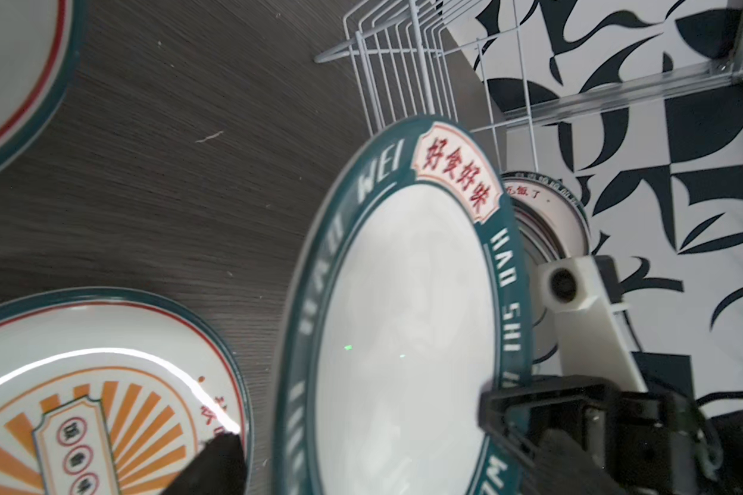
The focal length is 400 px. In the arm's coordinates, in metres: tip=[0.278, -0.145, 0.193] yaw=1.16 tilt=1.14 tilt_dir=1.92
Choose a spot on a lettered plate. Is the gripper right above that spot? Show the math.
Lettered plate: pixel (381, 266)
Going straight down, the gripper lands at: (86, 395)
Error right in the image ≈ 0.035 m
Error up in the image ≈ 0.048 m
Image right, in the arm's axes = (cos(yaw), sin(yaw)) = (cos(1.16), sin(1.16)) = (0.399, 0.917)
Image up, in the arm's axes = (-sin(yaw), cos(yaw)) = (-0.917, 0.399)
Move = error right × image right + error up × image up = 0.035 × (0.399, 0.917) + 0.048 × (-0.917, 0.399) = (-0.030, 0.051) m
New position = tip + move = (0.278, -0.145) + (-0.030, 0.051) = (0.248, -0.094) m
Distance to move = √((-0.030)² + 0.051²) = 0.059 m
Lined up (within 0.02 m)? 0.059 ≥ 0.02, so no
